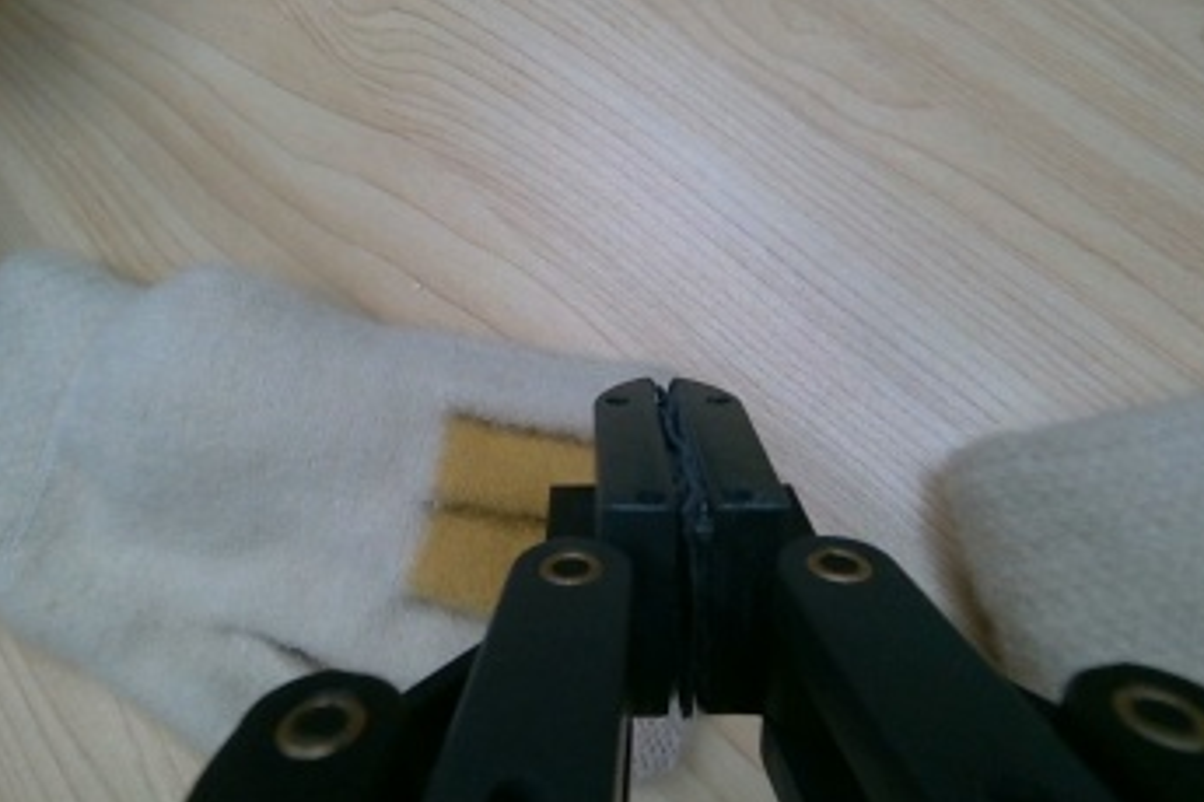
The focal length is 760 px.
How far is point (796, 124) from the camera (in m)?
0.19
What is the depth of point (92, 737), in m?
0.16
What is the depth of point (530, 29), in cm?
21.3
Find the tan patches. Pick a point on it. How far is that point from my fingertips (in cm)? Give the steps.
Where the fingertips would meet: at (657, 432), depth: about 11.2 cm
Tan patches: at (491, 502), depth: about 15.5 cm
Forward = object depth - fingertip depth = 15.5 - 11.2 = 4.3 cm
Right of the fingertips: about -3.0 cm
Down from the fingertips: about 1.7 cm
Straight-line distance = sqrt(forward^2 + right^2 + down^2) = sqrt(4.3^2 + (-3.0)^2 + 1.7^2) = 5.5 cm
